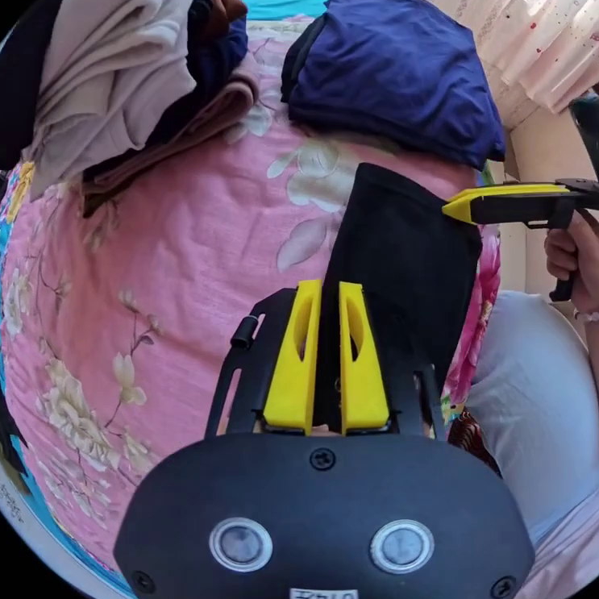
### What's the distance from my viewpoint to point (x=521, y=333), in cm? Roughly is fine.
18 cm

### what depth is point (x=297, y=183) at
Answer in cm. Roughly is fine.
21 cm

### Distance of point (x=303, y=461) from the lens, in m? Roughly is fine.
0.05 m

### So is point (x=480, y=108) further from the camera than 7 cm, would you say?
yes

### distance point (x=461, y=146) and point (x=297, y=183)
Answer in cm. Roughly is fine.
18 cm

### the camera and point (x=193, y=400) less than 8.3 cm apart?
no

